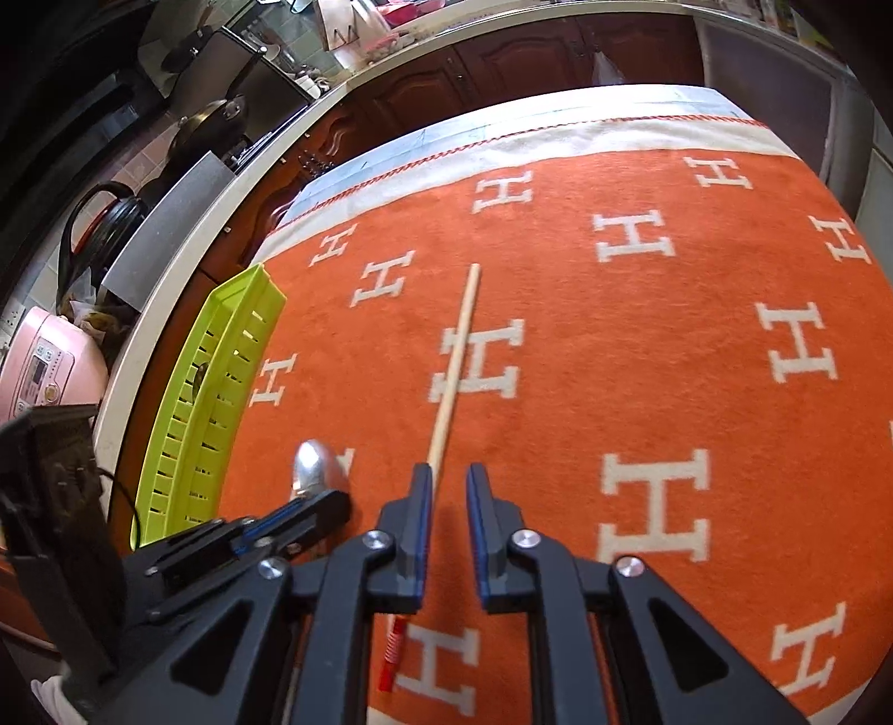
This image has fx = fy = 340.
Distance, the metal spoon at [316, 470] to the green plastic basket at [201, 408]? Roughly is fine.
The vector from the metal spoon at [316, 470] to the green plastic basket at [201, 408] has a length of 14 centimetres.

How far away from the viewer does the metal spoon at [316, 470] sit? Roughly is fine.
The scene depth at the metal spoon at [316, 470] is 16 centimetres.

